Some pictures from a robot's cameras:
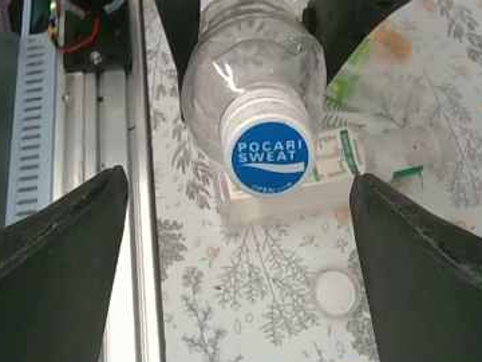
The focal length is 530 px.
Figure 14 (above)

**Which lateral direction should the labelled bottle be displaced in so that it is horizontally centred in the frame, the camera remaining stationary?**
Left.

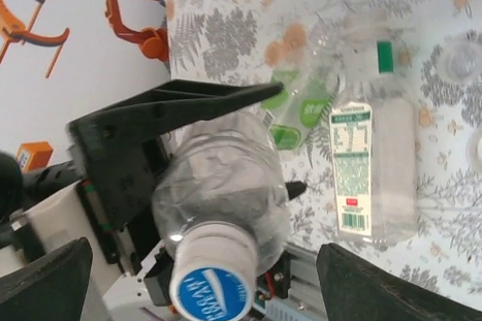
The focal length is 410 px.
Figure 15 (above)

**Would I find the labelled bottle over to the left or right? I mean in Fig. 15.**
Right.

